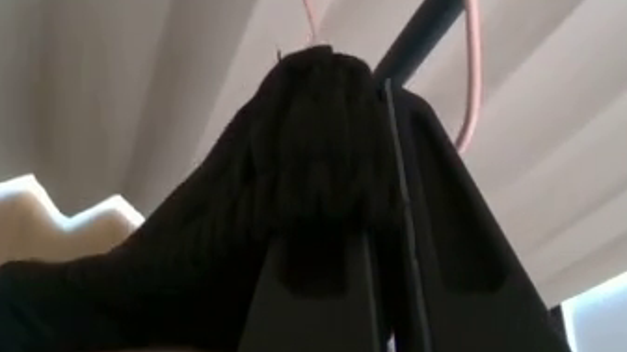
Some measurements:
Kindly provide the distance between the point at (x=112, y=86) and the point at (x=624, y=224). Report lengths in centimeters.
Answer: 89.3 cm
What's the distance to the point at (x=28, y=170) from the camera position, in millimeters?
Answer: 1185 mm
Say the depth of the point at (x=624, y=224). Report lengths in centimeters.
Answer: 101.7 cm
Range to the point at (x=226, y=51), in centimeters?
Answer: 89.0 cm
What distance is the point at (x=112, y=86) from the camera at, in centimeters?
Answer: 97.8 cm
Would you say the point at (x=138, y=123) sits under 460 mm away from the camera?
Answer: no
